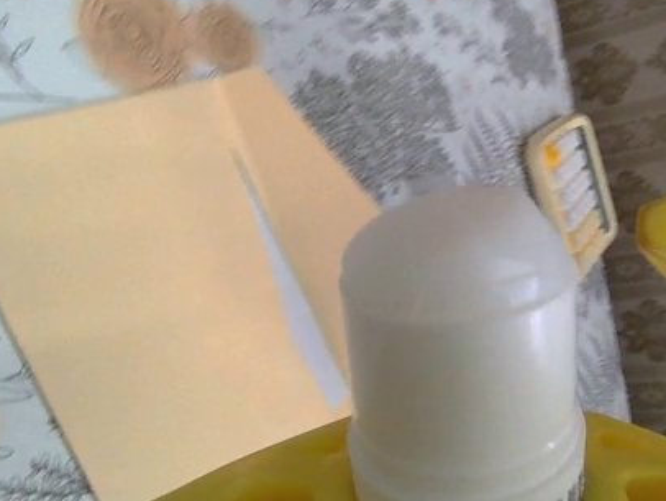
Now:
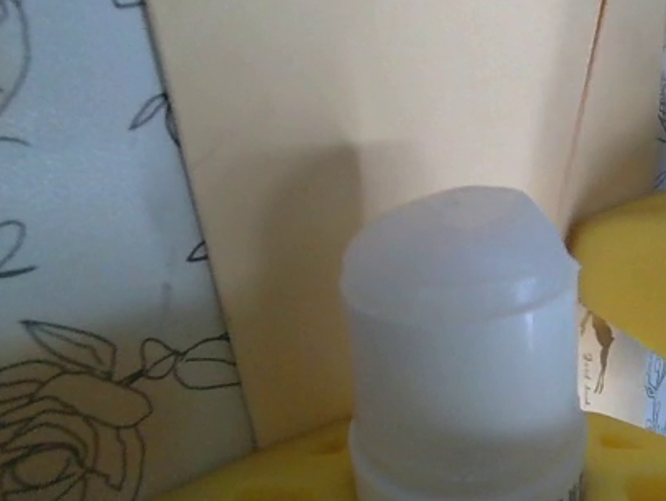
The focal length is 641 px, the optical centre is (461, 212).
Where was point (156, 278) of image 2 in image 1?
out of view
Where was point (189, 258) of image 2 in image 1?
out of view
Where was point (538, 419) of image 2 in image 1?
moved
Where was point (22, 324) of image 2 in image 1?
out of view
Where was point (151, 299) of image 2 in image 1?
out of view
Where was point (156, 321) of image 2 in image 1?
out of view
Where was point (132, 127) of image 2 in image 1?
out of view
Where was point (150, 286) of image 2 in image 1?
out of view
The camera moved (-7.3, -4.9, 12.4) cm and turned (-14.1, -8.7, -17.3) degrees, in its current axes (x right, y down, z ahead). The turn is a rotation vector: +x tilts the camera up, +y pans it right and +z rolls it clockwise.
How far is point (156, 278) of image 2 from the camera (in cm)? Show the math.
Same point in image 1: out of view, so can't triangulate
Estimated depth ≈ 6.5 cm
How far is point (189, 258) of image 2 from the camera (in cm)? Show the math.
Same point in image 1: out of view, so can't triangulate
Estimated depth ≈ 6.7 cm
